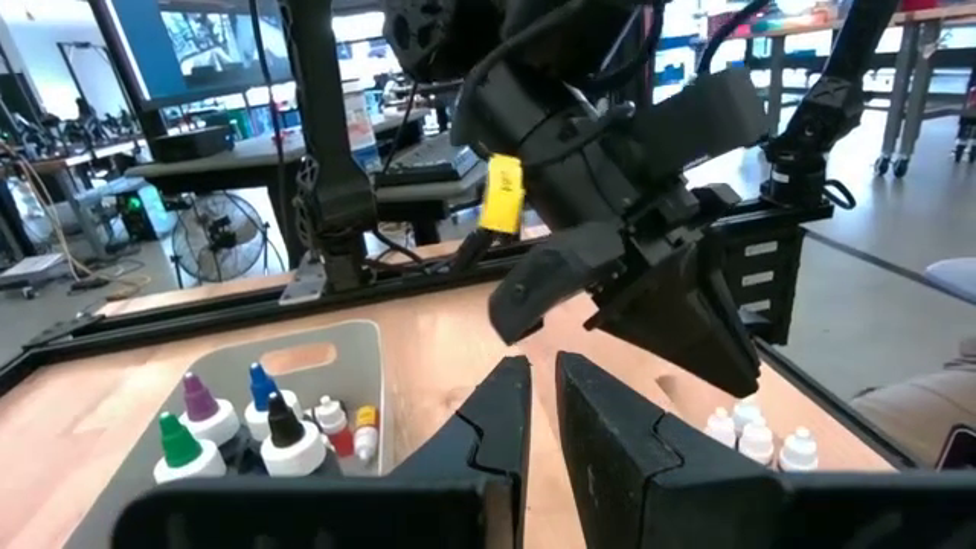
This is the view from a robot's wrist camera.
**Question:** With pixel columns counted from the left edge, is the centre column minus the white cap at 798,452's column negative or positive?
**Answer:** Negative.

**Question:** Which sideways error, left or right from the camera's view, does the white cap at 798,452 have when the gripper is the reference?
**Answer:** Right.

